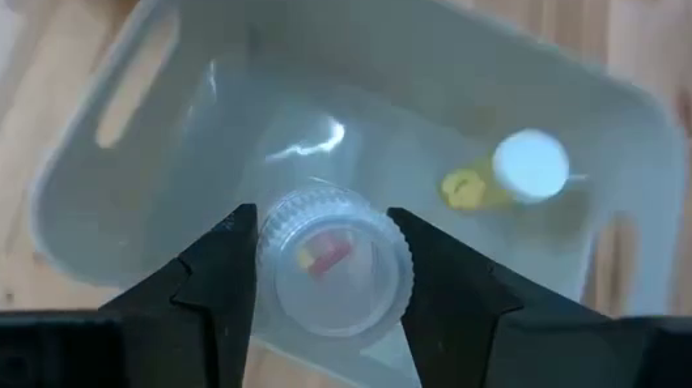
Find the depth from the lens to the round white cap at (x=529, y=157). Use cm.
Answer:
16.7
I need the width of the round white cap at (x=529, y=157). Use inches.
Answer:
1.1
